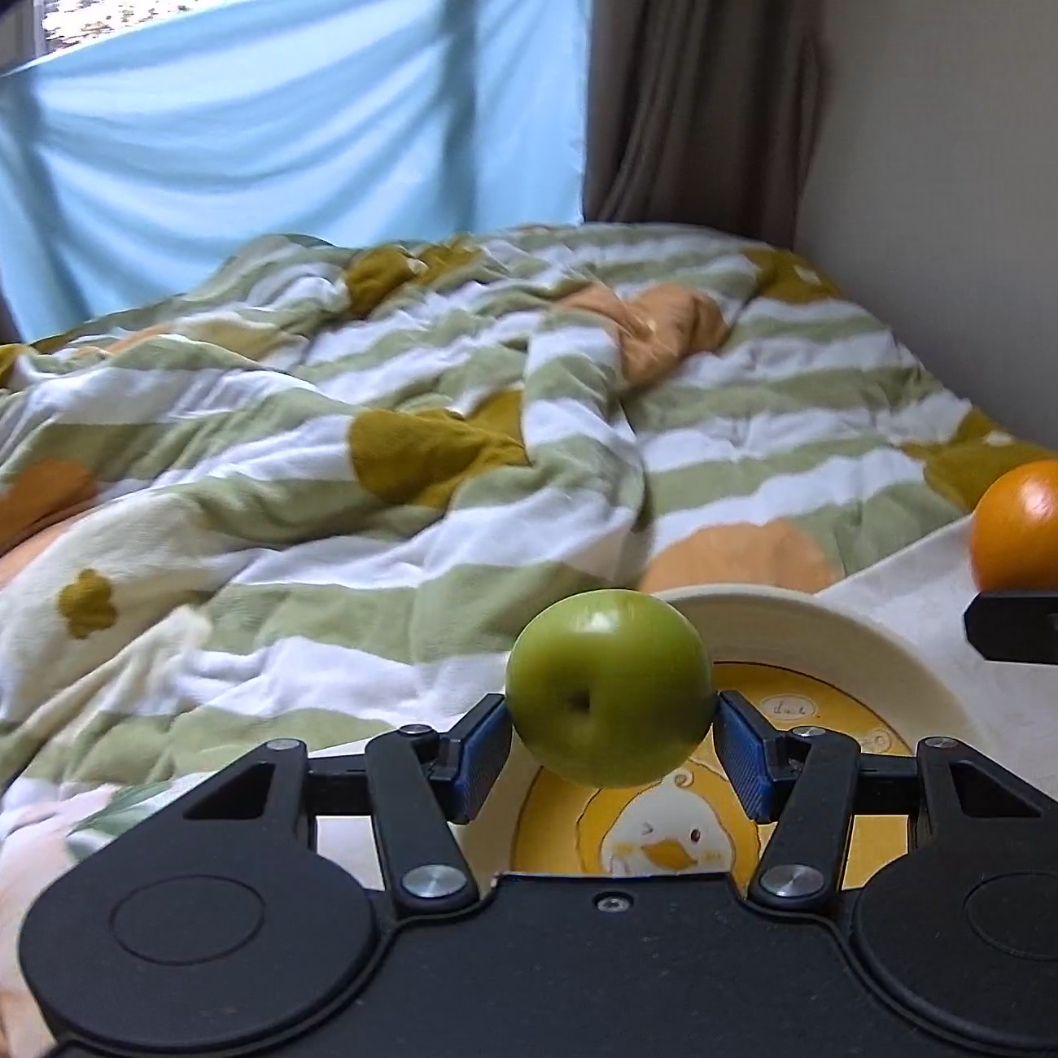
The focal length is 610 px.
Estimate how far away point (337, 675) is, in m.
0.389
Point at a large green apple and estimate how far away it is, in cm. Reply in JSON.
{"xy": [605, 677], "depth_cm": 12.3}
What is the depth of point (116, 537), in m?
0.412
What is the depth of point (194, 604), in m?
0.434
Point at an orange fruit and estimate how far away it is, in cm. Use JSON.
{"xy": [1049, 526], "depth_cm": 11.3}
